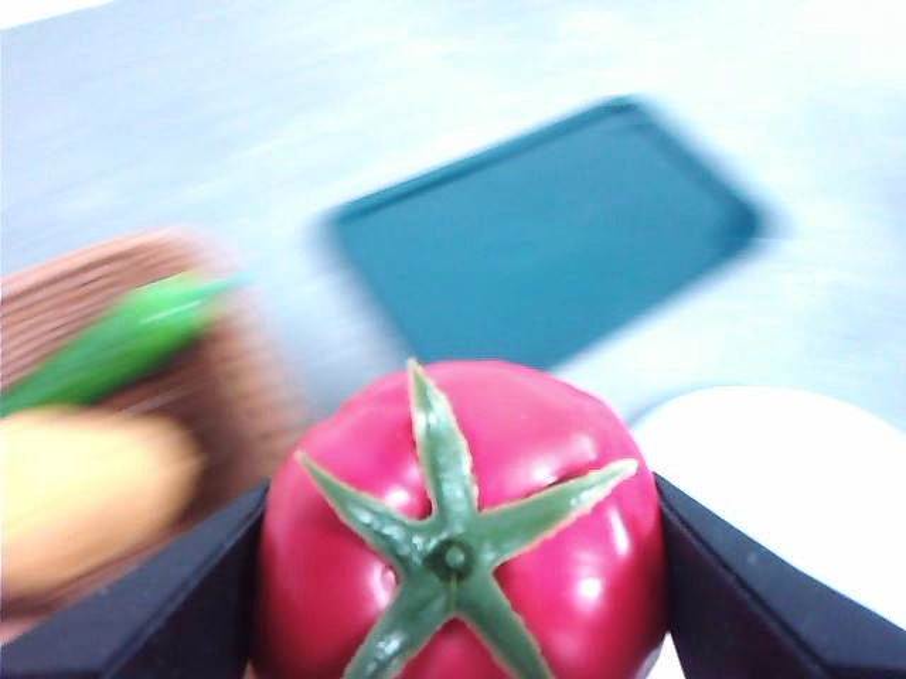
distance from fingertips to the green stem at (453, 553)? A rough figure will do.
It's 2 cm.

